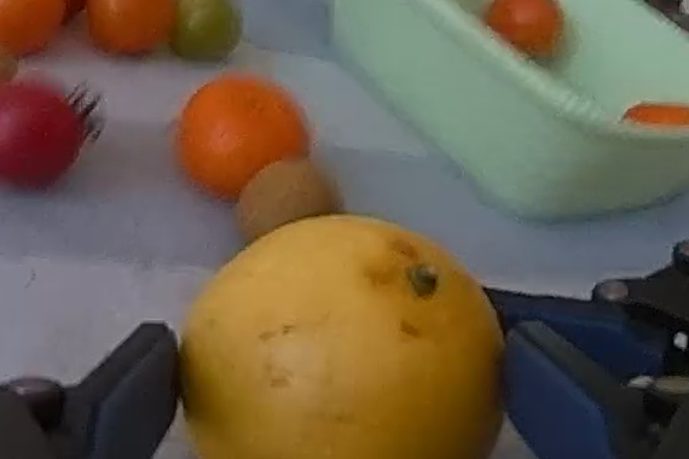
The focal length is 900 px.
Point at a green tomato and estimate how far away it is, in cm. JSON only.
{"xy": [208, 24], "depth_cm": 30.4}
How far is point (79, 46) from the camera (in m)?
0.29
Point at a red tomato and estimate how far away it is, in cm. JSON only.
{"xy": [33, 127], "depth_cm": 21.1}
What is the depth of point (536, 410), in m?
0.12
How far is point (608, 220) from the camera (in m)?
0.34
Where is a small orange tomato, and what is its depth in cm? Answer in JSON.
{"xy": [524, 18], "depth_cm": 41.4}
